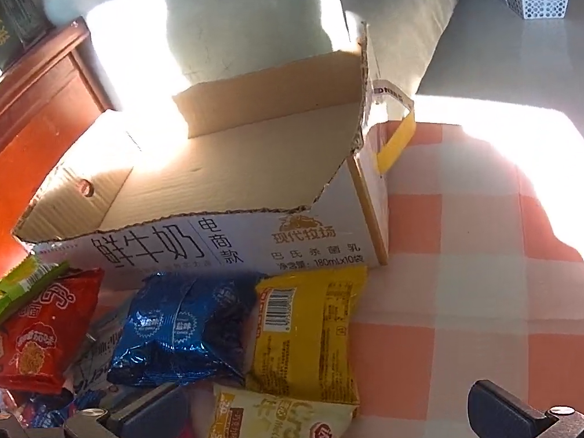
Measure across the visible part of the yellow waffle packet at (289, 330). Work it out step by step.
True size ≈ 5.2 cm
Opposite edges: (256, 329), (348, 334)
Size in the image = sqrt((348 - 256)^2 + (334 - 329)^2) = 92 px
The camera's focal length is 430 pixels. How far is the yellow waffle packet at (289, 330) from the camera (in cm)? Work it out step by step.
Depth = focal length * true size / size in the image = 430 * 5.2 / 92 = 24.3 cm
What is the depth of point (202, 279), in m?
0.265
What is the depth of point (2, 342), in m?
0.219
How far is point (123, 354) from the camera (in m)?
0.229
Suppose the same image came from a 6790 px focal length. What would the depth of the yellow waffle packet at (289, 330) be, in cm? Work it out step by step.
Depth = focal length * true size / size in the image = 6790 * 5.2 / 92 = 383.8 cm
